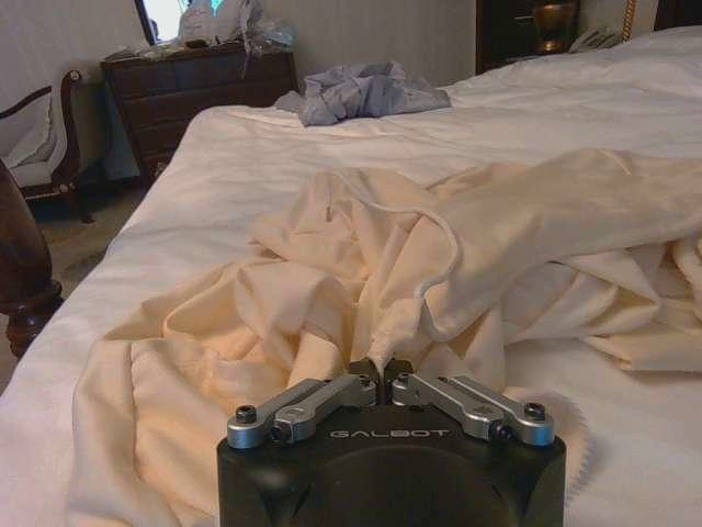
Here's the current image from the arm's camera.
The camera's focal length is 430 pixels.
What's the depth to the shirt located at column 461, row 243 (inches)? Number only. 9.2
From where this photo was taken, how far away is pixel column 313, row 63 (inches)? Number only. 131.3
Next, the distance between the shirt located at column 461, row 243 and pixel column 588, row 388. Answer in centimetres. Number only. 10.4
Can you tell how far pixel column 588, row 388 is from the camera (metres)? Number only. 0.232
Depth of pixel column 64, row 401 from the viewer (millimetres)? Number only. 244
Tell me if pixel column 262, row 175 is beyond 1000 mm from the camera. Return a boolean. False
